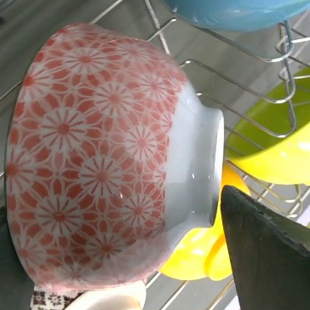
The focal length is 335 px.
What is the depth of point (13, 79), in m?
0.17
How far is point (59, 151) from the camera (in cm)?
8.9
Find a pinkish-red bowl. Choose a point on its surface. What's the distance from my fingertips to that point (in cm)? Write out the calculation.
Where the fingertips would meet: pixel (134, 192), depth ≈ 14.9 cm
Pinkish-red bowl: pixel (96, 154), depth ≈ 9.0 cm
Ahead = object depth − fingertip depth = 9.0 − 14.9 = -5.9 cm
Right of the fingertips ≈ -0.9 cm
Down from the fingertips ≈ -1.8 cm
Total distance = √(ahead² + right² + down²) = √((-5.9)² + (-0.9)² + (-1.8)²) = 6.2 cm
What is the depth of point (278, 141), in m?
0.22
